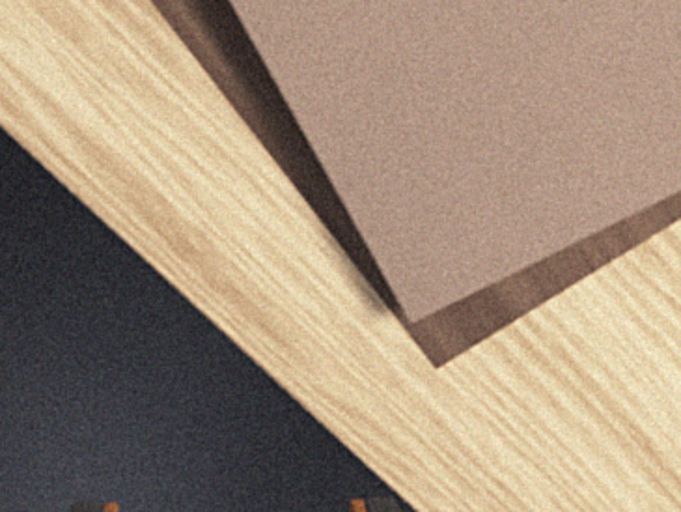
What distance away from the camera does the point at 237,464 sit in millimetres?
1077

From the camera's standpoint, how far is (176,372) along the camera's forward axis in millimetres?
1017

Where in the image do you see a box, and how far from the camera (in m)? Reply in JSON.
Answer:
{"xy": [525, 34], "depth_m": 0.280}

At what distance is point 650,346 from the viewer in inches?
13.94

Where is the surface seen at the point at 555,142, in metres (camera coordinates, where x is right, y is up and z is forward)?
(0.078, 0.041, 0.294)

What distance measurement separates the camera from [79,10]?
0.285 meters

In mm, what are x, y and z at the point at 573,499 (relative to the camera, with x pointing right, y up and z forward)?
(113, -120, 382)

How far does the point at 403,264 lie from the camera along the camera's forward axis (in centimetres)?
30.7

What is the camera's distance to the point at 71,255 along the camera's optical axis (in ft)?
3.105

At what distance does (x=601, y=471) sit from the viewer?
0.377m

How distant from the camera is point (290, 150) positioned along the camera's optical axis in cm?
30.9
